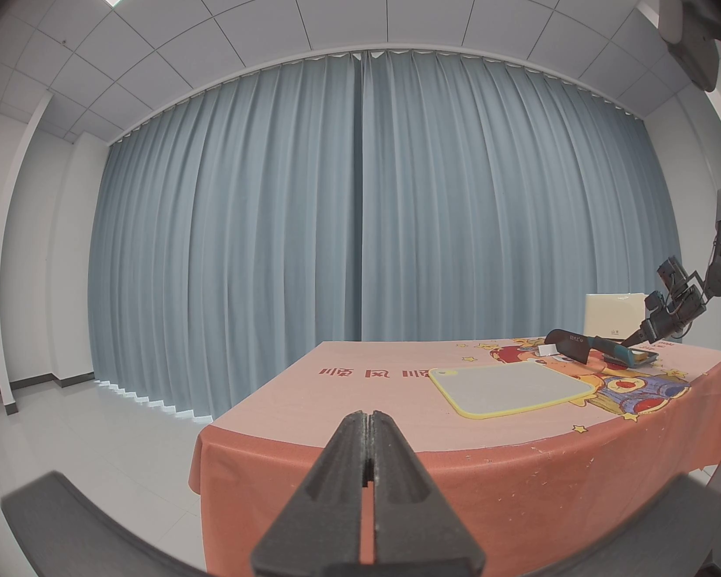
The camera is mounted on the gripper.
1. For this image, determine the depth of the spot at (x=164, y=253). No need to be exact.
approximately 1.4 m
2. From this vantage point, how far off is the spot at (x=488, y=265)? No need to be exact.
approximately 1.2 m
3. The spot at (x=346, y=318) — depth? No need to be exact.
approximately 1.2 m
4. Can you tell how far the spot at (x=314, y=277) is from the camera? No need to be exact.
approximately 1.3 m
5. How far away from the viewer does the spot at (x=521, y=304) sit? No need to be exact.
approximately 1.2 m
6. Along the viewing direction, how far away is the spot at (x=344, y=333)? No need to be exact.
approximately 1.2 m
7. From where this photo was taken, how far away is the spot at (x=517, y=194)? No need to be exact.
approximately 1.2 m
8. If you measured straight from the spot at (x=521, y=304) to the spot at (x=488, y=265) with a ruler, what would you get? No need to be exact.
approximately 0.3 m
